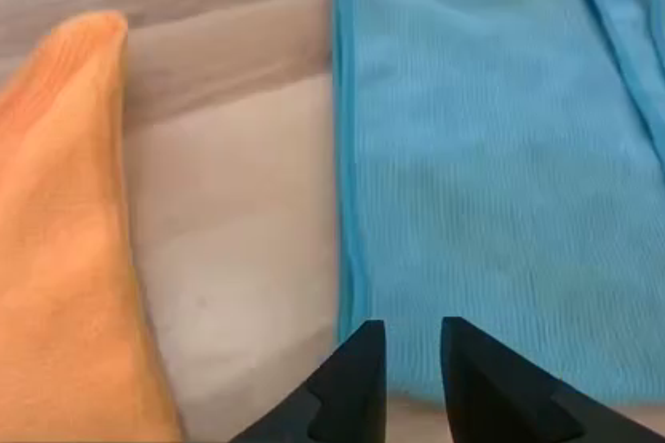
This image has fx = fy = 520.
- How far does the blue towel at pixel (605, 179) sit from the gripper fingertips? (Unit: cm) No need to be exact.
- 13 centimeters
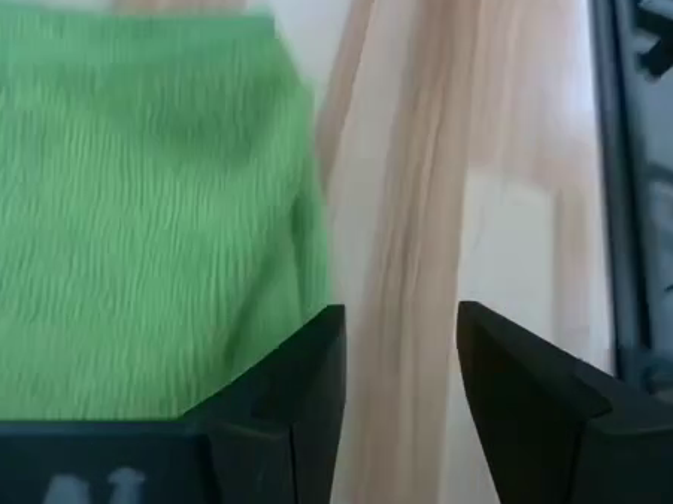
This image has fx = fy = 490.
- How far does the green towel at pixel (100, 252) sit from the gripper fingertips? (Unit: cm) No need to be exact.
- 7 centimeters
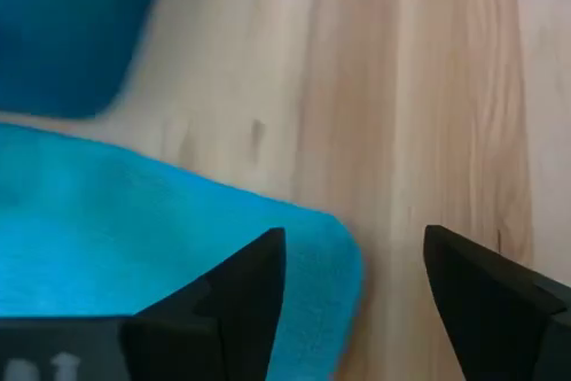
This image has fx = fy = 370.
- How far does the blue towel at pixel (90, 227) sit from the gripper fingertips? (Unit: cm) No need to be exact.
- 9 centimeters
